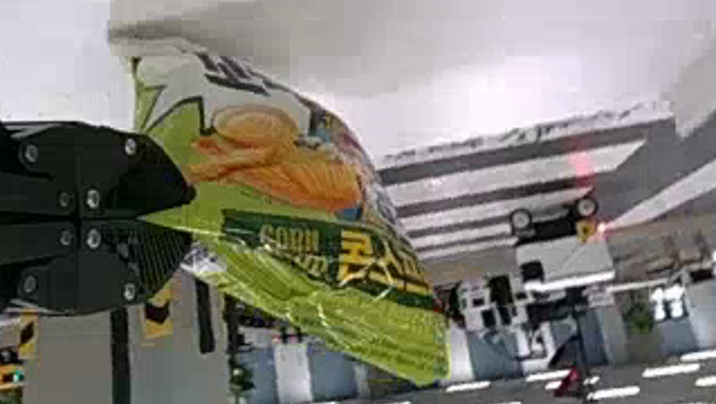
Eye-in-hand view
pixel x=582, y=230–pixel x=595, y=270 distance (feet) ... 1.2
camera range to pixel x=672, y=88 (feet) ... 1.6
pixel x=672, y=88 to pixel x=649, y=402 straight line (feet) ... 31.6
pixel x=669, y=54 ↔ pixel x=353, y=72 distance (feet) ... 0.9
